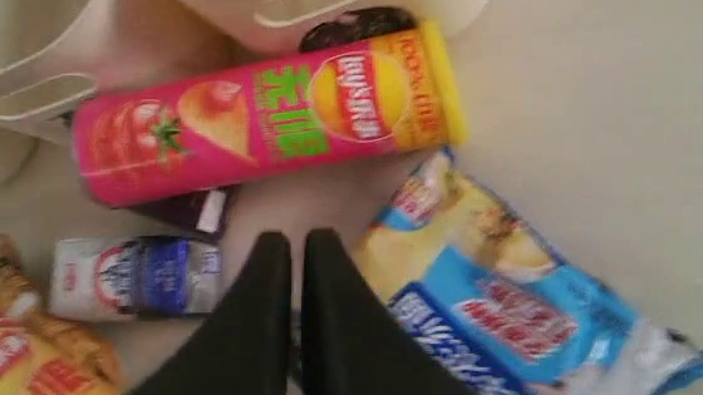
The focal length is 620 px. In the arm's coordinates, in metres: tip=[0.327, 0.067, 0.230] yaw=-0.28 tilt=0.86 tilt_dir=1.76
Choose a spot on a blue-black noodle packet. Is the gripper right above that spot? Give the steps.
Blue-black noodle packet: at (501, 311)
Going straight down, the gripper lands at: (485, 324)
Offset right in the picture ≈ 0.007 m
Offset up in the picture ≈ 0.006 m
Picture right, in the arm's axes = (cos(yaw), sin(yaw)) = (cos(-0.28), sin(-0.28)) = (0.961, -0.276)
Picture up, in the arm's axes = (-sin(yaw), cos(yaw)) = (0.276, 0.961)
Move = offset right × picture right + offset up × picture up = 0.007 × (0.961, -0.276) + 0.006 × (0.276, 0.961) = (0.008, 0.004) m
Goal = tip + move = (0.327, 0.067) + (0.008, 0.004) = (0.335, 0.071) m
Length of the move = √(0.008² + 0.004²) = 0.009 m
Lined up (within 0.02 m)? 0.009 < 0.02, so yes
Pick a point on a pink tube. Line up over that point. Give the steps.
Pink tube: at (265, 129)
Going straight down, the gripper lands at: (485, 324)
Offset right in the picture ≈ -0.093 m
Offset up in the picture ≈ 0.093 m
Picture right, in the arm's axes = (cos(yaw), sin(yaw)) = (cos(-0.28), sin(-0.28)) = (0.961, -0.276)
Picture up, in the arm's axes = (-sin(yaw), cos(yaw)) = (0.276, 0.961)
Move = offset right × picture right + offset up × picture up = -0.093 × (0.961, -0.276) + 0.093 × (0.276, 0.961) = (-0.064, 0.115) m
Goal = tip + move = (0.327, 0.067) + (-0.064, 0.115) = (0.263, 0.182) m
Length of the move = √((-0.064)² + 0.115²) = 0.132 m
Lined up before moving (within 0.02 m)? 0.132 ≥ 0.02, so no
